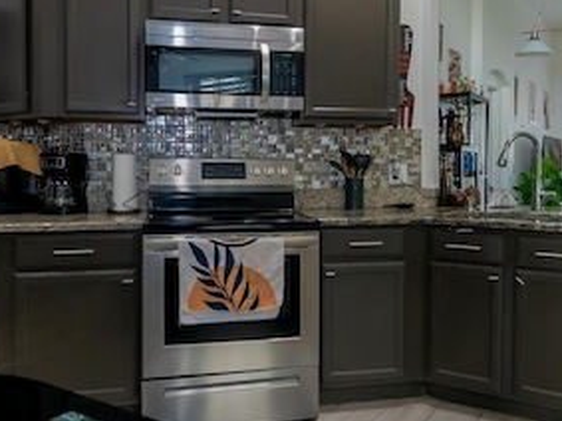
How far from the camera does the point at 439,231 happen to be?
115 inches

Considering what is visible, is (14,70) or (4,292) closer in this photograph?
(4,292)

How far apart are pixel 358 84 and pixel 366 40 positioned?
0.80ft

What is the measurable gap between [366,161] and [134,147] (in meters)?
1.33

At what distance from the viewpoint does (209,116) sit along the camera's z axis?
10.7 feet

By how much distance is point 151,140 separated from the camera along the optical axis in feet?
10.9

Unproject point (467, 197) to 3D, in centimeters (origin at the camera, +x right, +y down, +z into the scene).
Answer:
(116, -9, 360)

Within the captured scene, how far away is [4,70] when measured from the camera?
3.03m

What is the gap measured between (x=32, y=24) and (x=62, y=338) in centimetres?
153

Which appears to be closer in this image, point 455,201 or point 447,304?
point 447,304

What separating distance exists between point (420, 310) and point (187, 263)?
3.96 feet

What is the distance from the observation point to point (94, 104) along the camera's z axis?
2916 mm

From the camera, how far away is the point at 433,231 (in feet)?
9.65

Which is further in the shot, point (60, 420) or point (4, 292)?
point (4, 292)

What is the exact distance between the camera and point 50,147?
132 inches

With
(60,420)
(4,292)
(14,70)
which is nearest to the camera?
(60,420)

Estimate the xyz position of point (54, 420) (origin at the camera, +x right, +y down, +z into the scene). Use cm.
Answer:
(-36, 34, 97)

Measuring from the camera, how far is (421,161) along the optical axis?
3485mm

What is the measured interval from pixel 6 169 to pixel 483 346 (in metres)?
2.55

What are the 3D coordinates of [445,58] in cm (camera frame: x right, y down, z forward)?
(133, -123, 462)

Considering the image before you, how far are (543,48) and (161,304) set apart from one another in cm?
363

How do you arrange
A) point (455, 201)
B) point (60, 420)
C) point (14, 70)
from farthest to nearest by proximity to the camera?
point (455, 201), point (14, 70), point (60, 420)

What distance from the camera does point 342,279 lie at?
2867 mm
